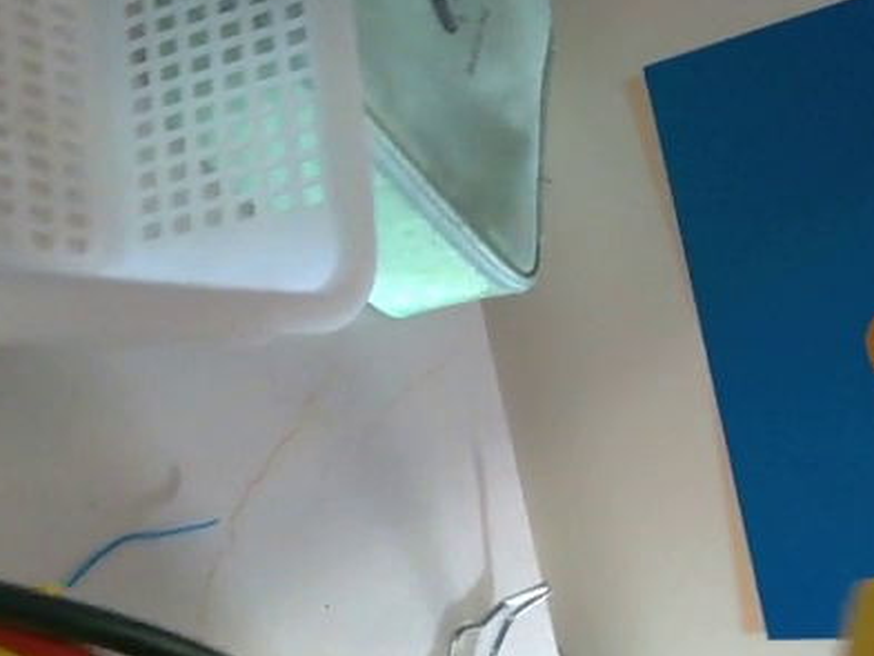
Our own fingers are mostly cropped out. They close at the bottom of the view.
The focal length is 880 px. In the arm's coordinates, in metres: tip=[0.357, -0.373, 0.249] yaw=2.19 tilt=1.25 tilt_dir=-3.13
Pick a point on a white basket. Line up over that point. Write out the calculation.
White basket: at (47, 74)
Going straight down, the gripper lands: left of the image
Offset right in the image ≈ 0.060 m
Offset up in the image ≈ 0.212 m
Image right, in the arm's axes = (cos(yaw), sin(yaw)) = (cos(2.19), sin(2.19)) = (-0.580, 0.814)
Image up, in the arm's axes = (-sin(yaw), cos(yaw)) = (-0.814, -0.580)
Move = offset right × image right + offset up × image up = 0.060 × (-0.580, 0.814) + 0.212 × (-0.814, -0.580) = (-0.207, -0.074) m
New position = tip + move = (0.357, -0.373) + (-0.207, -0.074) = (0.150, -0.447) m
Length of the move = √((-0.207)² + (-0.074)²) = 0.220 m
Lined up before moving (within 0.02 m)? 0.220 ≥ 0.02, so no
